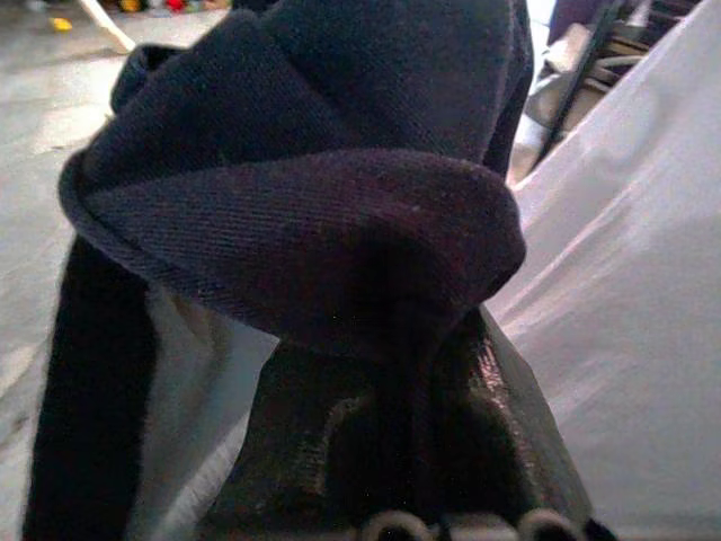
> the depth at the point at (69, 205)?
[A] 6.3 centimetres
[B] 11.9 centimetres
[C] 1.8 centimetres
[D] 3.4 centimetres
A
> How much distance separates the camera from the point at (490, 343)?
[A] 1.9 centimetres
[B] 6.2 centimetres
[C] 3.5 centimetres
B
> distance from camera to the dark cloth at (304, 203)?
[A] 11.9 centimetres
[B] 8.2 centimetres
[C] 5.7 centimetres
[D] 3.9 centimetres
C
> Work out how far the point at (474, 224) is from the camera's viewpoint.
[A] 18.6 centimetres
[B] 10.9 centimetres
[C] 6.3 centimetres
C
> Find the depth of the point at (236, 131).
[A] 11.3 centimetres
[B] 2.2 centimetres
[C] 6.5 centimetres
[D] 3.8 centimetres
C
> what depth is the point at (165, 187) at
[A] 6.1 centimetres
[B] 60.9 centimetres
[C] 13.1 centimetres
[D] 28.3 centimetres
A
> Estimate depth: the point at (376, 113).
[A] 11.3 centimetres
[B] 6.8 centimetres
B
